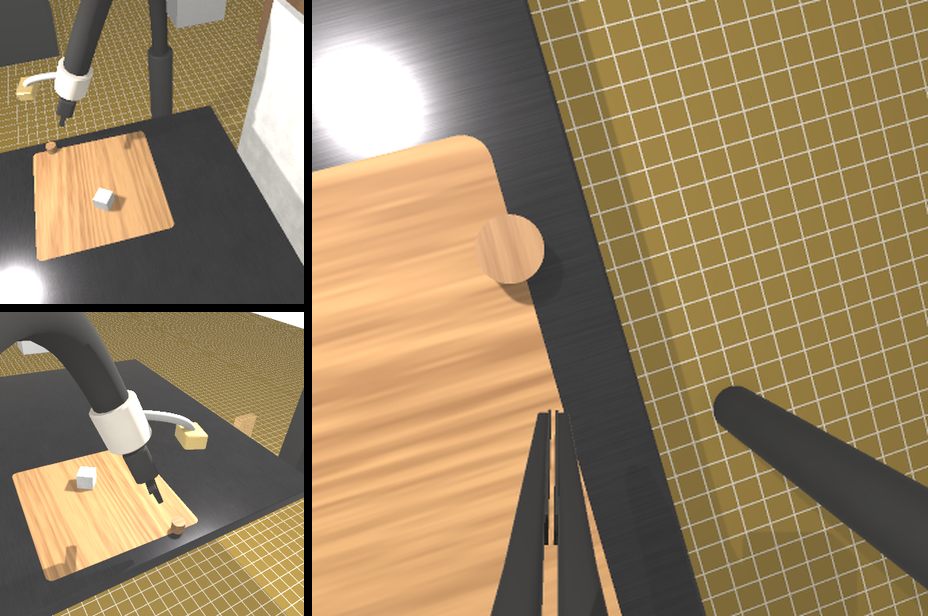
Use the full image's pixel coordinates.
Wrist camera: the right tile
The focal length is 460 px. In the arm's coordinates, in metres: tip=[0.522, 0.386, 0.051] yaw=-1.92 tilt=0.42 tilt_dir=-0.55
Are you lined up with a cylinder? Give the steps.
Cylinder: at (509, 249)
Where the gripper would land: (535, 352)
Offset right in the picture ≈ -0.011 m
Offset up in the picture ≈ 0.045 m
Picture right, in the arm's axes = (cos(yaw), sin(yaw)) = (cos(-1.92), sin(-1.92)) = (-0.342, -0.940)
Picture up, in the arm's axes = (-sin(yaw), cos(yaw)) = (0.940, -0.342)
Move = offset right × picture right + offset up × picture up = -0.011 × (-0.342, -0.940) + 0.045 × (0.940, -0.342) = (0.046, -0.005) m
Goal = tip + move = (0.522, 0.386) + (0.046, -0.005) = (0.568, 0.381) m
Distance to move = √(0.046² + (-0.005)²) = 0.046 m
Lined up (within 0.02 m)? 0.046 ≥ 0.02, so no
